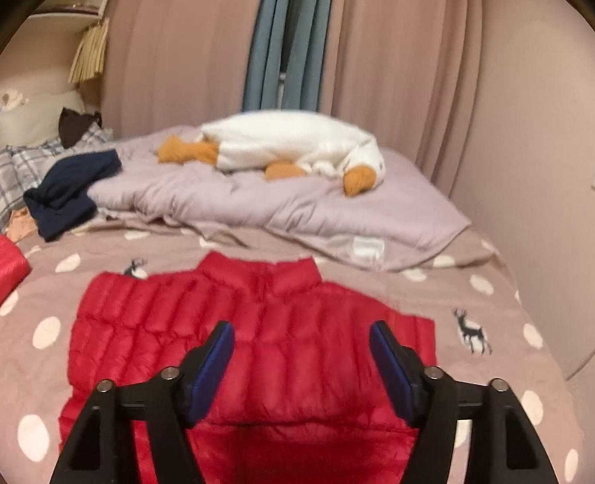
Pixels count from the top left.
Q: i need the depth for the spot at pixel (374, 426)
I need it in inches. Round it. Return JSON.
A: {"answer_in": 7}
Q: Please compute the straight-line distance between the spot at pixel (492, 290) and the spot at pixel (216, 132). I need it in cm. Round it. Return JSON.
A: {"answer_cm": 85}
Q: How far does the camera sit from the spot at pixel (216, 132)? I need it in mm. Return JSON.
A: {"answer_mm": 649}
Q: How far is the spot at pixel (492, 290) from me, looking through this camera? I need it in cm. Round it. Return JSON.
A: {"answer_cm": 44}
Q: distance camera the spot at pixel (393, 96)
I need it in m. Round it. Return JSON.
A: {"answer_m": 1.08}
